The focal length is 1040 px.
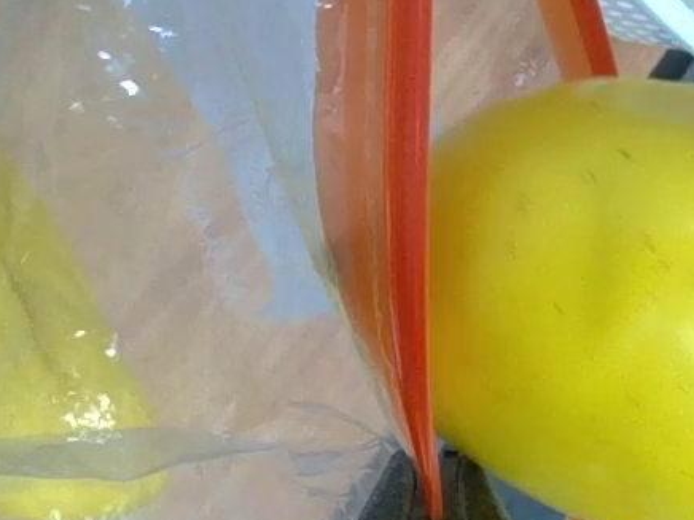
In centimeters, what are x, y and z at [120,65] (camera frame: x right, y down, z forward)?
(-7.0, -6.0, 33.6)

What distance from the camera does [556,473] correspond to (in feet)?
0.413

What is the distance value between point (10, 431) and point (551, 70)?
30.4 centimetres

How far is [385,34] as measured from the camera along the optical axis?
0.380ft

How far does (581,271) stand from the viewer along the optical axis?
0.387 feet

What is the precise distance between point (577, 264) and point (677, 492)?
0.031 meters

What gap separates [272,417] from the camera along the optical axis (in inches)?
15.39

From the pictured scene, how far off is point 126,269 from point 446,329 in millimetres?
231

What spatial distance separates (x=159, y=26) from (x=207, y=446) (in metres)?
0.139

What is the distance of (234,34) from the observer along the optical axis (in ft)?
1.183

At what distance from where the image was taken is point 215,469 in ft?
1.235

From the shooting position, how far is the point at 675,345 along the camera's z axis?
11.4 centimetres

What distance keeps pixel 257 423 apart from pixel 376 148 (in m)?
0.281

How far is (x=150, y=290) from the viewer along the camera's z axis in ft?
1.145

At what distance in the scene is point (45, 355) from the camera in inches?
10.86

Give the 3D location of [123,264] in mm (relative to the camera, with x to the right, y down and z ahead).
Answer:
(-71, 2, 342)

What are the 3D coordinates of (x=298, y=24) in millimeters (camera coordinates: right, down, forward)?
(-16, -82, 376)
